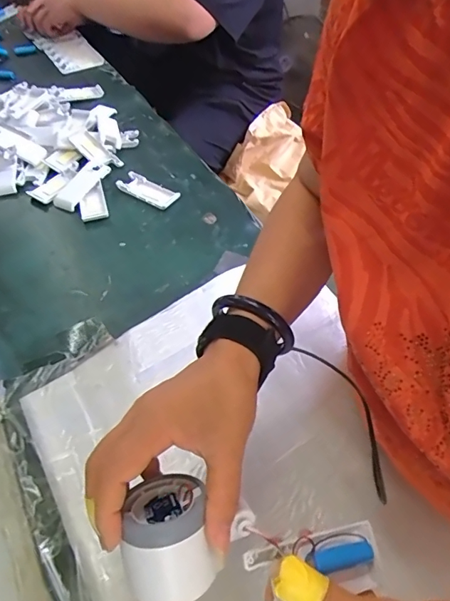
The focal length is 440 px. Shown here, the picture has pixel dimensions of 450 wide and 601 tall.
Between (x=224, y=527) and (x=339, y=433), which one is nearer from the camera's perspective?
(x=224, y=527)

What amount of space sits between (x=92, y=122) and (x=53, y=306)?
1.376ft

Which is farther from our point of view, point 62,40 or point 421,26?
point 62,40

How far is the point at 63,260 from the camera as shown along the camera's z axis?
2.044ft

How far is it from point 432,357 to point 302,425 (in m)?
0.23

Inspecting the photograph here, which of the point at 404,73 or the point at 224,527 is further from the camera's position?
the point at 224,527

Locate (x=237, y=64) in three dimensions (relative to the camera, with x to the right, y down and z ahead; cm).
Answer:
(3.2, -60.1, 109.4)

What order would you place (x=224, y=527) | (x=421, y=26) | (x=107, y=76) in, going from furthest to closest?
1. (x=107, y=76)
2. (x=224, y=527)
3. (x=421, y=26)

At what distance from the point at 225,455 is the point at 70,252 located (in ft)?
1.46

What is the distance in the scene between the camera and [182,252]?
634 millimetres

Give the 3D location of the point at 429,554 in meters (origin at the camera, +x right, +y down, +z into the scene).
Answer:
(0.176, 0.217, 0.395)

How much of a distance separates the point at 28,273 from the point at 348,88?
0.50m

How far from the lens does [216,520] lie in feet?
0.89

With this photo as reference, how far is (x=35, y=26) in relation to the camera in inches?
42.11

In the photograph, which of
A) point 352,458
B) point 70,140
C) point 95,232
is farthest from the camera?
point 70,140

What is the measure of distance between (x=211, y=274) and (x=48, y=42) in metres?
0.86

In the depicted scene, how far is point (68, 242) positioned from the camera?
644 millimetres

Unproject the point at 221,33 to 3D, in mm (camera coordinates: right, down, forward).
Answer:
(-8, -632, 1011)

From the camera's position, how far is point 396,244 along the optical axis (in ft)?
0.83

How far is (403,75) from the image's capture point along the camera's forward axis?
0.22 metres

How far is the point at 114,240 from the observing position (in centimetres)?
65.1

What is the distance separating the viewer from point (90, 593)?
1.236ft

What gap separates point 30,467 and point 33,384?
0.09 meters
